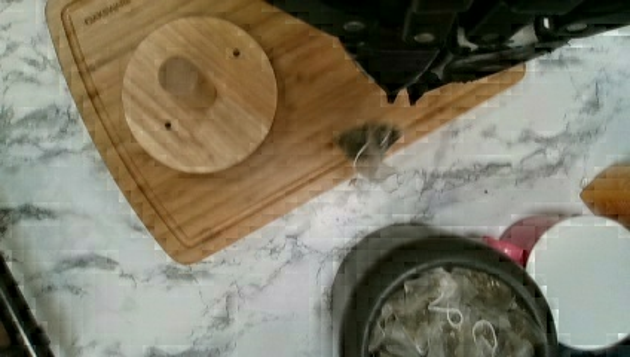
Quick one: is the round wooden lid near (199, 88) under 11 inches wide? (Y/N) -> Y
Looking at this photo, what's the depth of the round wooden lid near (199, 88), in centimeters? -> 37 centimeters
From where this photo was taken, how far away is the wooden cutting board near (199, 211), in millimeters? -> 446 millimeters
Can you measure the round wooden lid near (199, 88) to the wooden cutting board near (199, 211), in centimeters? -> 13 centimeters
